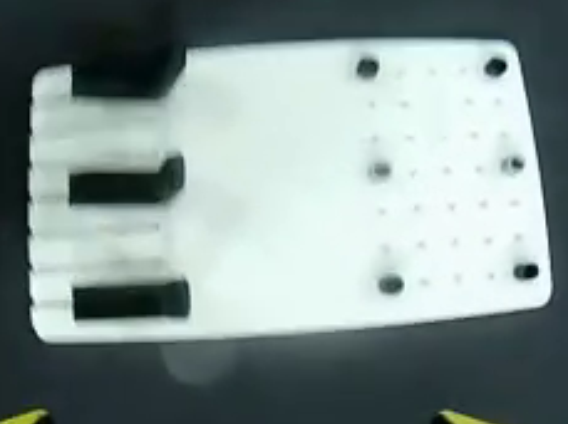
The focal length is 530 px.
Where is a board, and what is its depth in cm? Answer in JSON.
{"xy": [321, 192], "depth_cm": 27.9}
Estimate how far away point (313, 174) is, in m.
0.280
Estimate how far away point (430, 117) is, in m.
0.281
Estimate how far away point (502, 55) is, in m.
0.273
